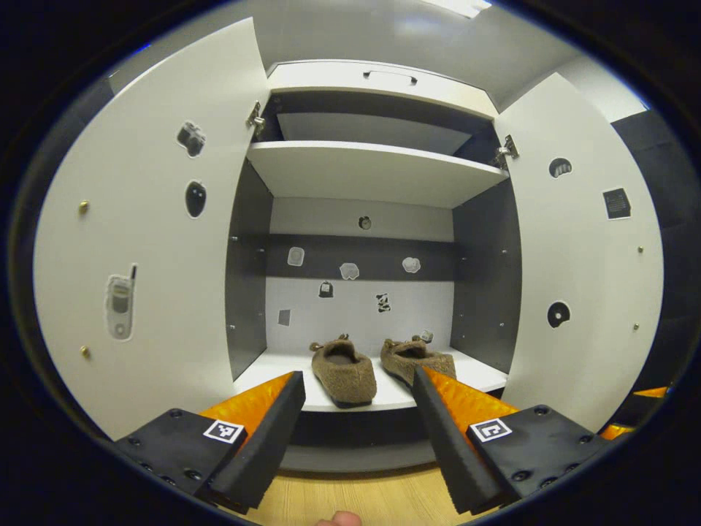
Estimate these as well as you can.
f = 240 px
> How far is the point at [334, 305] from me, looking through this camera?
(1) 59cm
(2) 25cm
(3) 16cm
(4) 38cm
(1) 59cm
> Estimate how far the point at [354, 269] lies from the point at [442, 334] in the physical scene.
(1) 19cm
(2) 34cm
(2) 34cm
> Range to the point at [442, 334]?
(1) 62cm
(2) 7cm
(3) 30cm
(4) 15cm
(1) 62cm
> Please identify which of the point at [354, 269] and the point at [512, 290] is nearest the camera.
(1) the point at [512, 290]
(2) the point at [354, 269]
(1) the point at [512, 290]
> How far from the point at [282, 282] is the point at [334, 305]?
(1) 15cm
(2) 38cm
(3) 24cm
(1) 15cm
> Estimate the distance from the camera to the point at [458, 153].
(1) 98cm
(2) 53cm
(2) 53cm
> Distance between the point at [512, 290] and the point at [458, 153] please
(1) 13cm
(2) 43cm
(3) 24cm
(2) 43cm
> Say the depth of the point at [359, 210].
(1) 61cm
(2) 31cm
(1) 61cm
